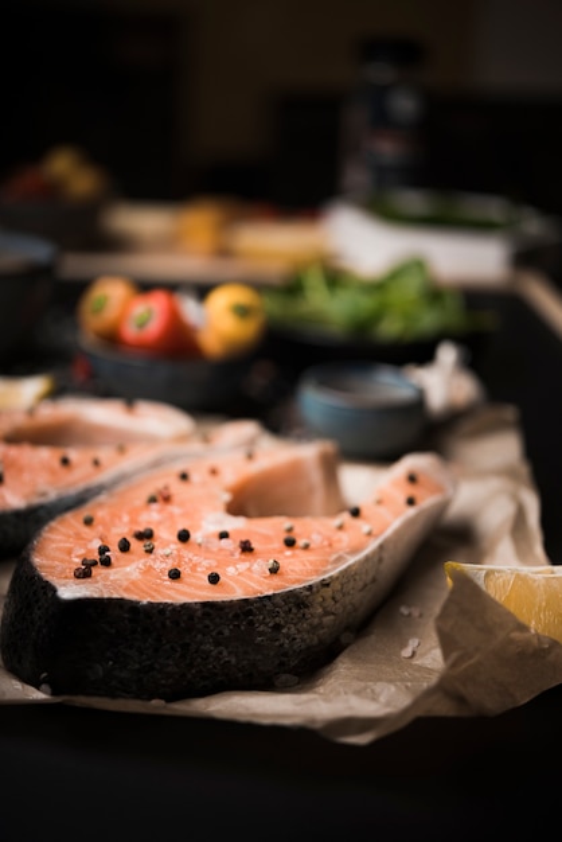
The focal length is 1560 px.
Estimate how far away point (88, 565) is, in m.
0.743
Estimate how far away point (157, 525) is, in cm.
78.6
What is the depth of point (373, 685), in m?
0.731
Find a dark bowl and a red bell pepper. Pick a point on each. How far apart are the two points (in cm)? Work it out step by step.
Dark bowl: pixel (166, 377), depth ≈ 101.4 cm
Red bell pepper: pixel (157, 326), depth ≈ 102.5 cm
Difference in the image plane ≈ 3.4 cm
Depth difference = 102.5 − 101.4 = 1.1 cm
Total distance = √(difference in the image plane² + depth difference²) = √(3.4² + 1.1²) = 3.6 cm
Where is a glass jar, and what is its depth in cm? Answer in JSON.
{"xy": [383, 120], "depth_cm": 148.0}
